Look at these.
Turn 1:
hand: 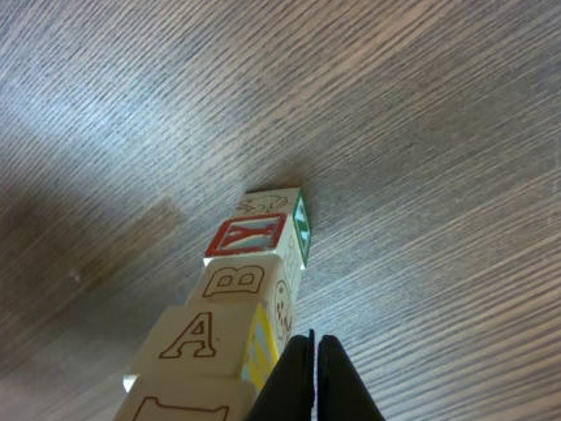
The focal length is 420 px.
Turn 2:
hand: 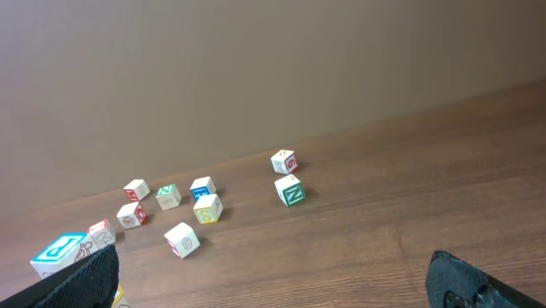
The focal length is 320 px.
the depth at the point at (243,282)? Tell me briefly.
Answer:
I'd say 35.3 cm.
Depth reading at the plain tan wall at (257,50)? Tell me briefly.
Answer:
It's 57.0 cm away.
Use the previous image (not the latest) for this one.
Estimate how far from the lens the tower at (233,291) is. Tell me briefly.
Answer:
About 14.2 cm.
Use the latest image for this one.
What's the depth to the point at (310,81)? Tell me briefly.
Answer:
Depth: 59.2 cm.
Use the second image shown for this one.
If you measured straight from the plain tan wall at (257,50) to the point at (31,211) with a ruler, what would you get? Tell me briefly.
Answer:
~64.5 cm
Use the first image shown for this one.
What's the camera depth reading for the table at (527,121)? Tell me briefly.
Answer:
I'd estimate 17.6 cm.
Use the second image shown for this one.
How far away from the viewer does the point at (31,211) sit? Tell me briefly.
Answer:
About 74.0 cm from the camera.
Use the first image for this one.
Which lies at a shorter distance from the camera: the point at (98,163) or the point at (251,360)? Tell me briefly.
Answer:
The point at (251,360), it seems.
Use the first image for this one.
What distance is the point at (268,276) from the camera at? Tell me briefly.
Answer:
It's about 14.7 cm away.
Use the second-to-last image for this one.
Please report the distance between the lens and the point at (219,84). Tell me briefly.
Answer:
Depth: 19.4 cm.
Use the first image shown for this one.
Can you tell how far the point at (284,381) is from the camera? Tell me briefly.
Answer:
It's roughly 7.1 cm from the lens.
